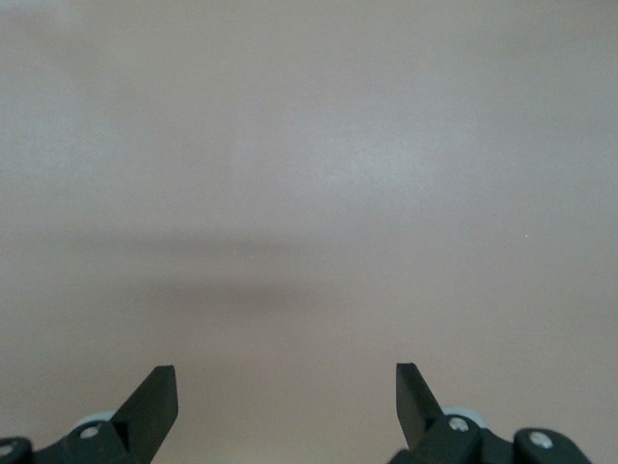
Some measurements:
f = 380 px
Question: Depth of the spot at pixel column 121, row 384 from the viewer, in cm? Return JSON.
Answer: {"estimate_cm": 66.1}

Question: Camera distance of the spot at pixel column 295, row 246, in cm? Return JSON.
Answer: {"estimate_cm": 63.3}

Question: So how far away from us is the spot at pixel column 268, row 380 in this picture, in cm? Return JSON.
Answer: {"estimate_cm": 65.9}

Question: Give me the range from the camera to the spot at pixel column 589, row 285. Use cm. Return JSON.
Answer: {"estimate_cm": 63.3}

